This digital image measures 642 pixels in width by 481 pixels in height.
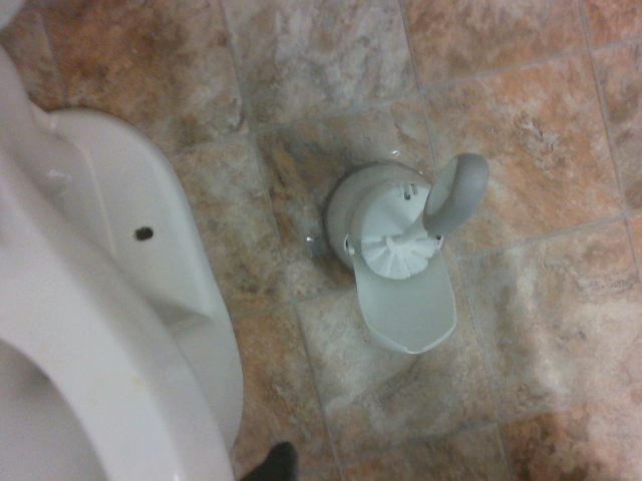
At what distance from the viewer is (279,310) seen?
0.708 m

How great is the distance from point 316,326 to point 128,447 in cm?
38.4

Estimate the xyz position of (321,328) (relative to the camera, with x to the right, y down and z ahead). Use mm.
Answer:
(-2, 111, 710)

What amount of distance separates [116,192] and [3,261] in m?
0.343

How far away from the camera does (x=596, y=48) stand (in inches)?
27.73

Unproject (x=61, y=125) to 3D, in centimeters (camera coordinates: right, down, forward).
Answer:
(-28.7, -11.8, 67.6)

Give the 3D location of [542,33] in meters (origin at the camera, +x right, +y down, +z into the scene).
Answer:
(0.251, -0.229, 0.702)

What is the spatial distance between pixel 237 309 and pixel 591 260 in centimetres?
41.5

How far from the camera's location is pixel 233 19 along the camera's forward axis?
2.281 feet

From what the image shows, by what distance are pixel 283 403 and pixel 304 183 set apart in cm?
25.7

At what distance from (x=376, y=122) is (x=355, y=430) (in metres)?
0.359

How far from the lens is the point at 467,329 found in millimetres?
712

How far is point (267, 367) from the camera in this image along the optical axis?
71.0cm

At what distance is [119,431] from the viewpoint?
1.111 feet

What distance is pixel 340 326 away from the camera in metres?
0.710

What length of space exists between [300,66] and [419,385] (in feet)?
1.296

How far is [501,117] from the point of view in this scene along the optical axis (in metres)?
0.705

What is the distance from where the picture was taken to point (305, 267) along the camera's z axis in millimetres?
708
